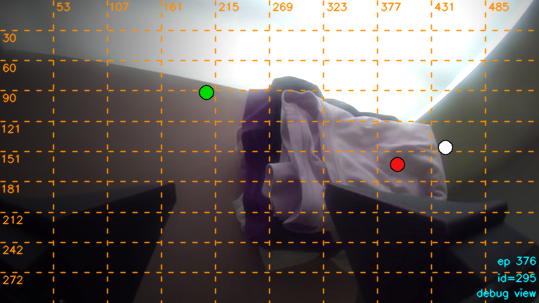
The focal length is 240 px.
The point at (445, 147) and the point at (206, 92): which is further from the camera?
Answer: In this photo, of the point at (445, 147) and the point at (206, 92), the more distant one is the point at (445, 147).
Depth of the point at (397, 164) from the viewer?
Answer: Measured from the camera, the point at (397, 164) is 34.4 cm away.
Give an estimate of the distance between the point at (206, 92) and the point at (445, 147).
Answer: The distance from the point at (206, 92) to the point at (445, 147) is 76.6 cm.
